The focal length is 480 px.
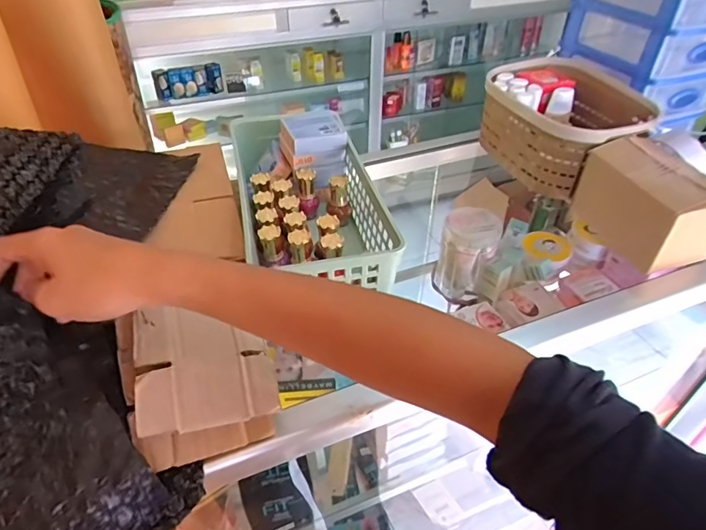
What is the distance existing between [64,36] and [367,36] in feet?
4.593

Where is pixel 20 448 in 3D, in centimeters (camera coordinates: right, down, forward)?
(-20.7, 11.4, 29.0)

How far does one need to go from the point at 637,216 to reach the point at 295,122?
40.3cm

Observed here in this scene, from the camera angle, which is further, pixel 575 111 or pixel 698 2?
pixel 575 111

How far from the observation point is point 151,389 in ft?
1.076

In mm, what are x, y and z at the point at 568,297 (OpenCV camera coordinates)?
(336, 51, 755)

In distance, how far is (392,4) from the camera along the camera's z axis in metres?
1.733

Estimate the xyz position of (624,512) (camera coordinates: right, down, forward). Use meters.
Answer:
(0.126, 0.115, 0.226)

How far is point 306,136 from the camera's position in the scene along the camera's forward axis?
54.2cm

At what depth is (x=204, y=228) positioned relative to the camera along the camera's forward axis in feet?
1.458

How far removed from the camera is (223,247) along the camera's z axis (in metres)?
0.429

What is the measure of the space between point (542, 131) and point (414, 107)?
5.249ft

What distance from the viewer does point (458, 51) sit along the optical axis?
205.2 cm

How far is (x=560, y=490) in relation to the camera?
24.3cm

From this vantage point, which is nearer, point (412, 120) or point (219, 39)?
point (219, 39)

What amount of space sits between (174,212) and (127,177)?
0.264 feet

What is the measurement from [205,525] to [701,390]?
86.1 centimetres

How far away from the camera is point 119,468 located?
309 millimetres

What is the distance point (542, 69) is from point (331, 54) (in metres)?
1.348

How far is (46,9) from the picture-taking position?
1.802ft

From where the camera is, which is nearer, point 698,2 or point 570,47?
point 698,2

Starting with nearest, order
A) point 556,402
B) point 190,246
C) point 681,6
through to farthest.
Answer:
point 556,402 < point 190,246 < point 681,6

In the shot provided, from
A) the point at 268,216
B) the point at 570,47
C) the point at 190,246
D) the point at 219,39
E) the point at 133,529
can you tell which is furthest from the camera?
the point at 219,39
